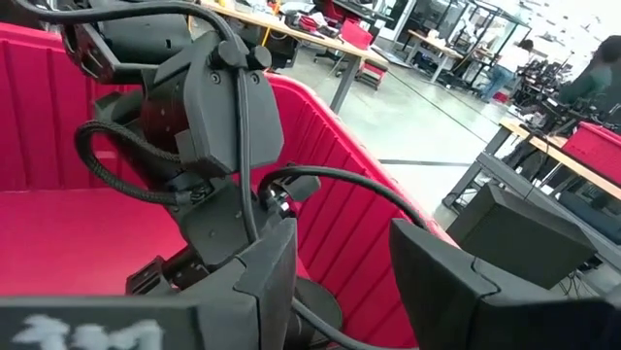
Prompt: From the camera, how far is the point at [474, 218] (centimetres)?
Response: Roughly 186.5 centimetres.

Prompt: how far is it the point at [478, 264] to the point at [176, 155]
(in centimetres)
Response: Roughly 16.4 centimetres.

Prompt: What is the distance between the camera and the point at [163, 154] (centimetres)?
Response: Roughly 18.7 centimetres.

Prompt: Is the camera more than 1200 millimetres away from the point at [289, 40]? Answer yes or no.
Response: Yes.

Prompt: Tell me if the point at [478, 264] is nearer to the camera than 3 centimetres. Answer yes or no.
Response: No.

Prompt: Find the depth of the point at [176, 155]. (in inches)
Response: Roughly 7.1 inches.

